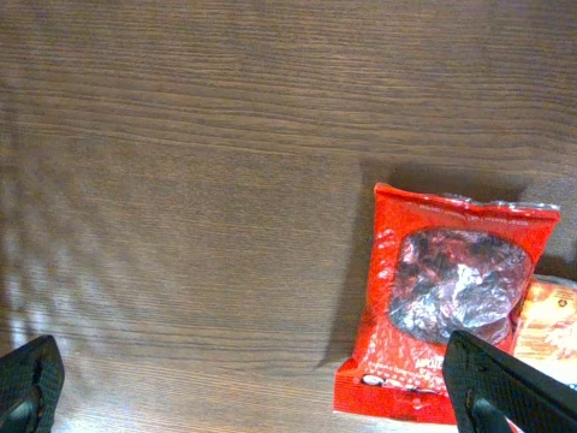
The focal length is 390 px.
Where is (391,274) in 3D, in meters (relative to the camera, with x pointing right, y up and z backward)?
(0.066, -0.038, -0.258)

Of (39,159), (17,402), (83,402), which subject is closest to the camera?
(17,402)

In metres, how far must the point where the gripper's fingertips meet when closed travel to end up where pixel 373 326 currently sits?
0.186

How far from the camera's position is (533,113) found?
0.869ft

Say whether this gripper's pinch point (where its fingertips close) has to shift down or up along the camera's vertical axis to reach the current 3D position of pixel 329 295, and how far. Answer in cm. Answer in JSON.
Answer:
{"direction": "down", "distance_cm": 2.4}

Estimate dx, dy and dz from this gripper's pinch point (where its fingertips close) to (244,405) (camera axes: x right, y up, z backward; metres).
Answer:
(-0.027, -0.119, -0.216)

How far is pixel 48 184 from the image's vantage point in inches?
11.07

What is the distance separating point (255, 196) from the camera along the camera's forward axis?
0.917 feet

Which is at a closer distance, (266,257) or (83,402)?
(266,257)

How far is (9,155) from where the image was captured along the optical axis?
0.911 feet

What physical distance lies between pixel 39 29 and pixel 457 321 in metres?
0.347

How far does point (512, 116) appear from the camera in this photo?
26.6cm

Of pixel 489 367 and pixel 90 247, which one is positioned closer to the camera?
pixel 489 367

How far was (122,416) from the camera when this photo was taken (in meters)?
0.317

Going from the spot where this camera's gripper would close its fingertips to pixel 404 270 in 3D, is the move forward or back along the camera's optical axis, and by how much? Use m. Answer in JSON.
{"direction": "forward", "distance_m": 0.161}

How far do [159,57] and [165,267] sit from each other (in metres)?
0.152

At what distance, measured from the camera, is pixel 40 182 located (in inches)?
11.06

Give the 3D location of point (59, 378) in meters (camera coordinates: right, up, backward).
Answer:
(-0.056, -0.040, -0.091)

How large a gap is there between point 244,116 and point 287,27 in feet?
0.211

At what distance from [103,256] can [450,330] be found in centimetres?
25.2

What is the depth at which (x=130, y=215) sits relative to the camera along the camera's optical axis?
284mm

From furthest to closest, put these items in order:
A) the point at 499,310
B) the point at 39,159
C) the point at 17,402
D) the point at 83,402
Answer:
1. the point at 83,402
2. the point at 39,159
3. the point at 499,310
4. the point at 17,402

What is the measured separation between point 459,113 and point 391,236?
0.307 ft

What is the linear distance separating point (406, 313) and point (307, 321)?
7.5cm

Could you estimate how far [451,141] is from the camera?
26.9 centimetres

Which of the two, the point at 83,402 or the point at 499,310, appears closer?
the point at 499,310

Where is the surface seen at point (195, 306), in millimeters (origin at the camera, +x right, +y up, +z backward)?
(-72, -69, -296)
